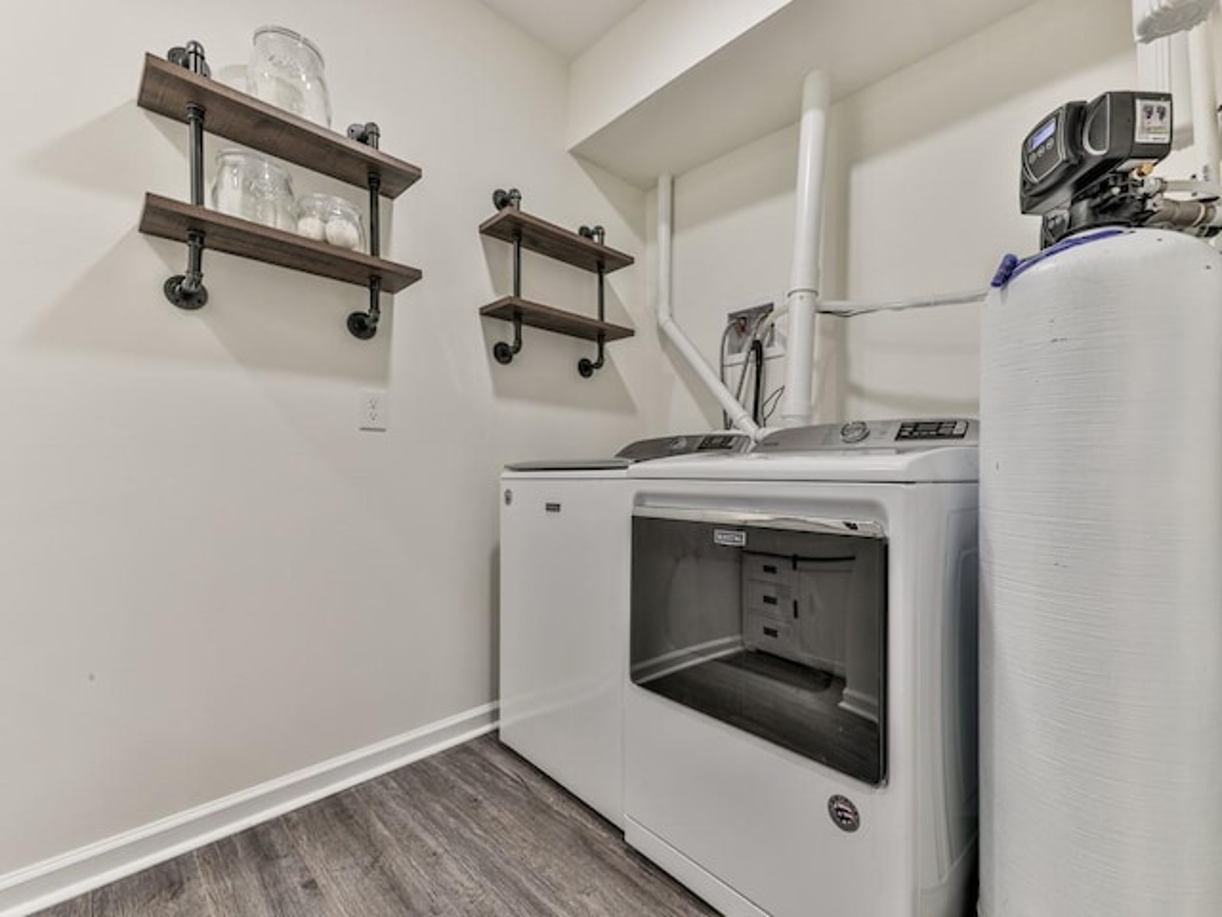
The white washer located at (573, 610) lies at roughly 1.65 m from the camera.
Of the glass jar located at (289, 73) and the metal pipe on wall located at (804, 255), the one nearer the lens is the glass jar.
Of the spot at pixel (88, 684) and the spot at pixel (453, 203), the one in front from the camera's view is the spot at pixel (88, 684).
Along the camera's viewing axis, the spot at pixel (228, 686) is 1.56 m out.
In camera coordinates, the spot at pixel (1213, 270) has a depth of 0.93 m.
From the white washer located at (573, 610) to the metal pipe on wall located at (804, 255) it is 1.17 m.
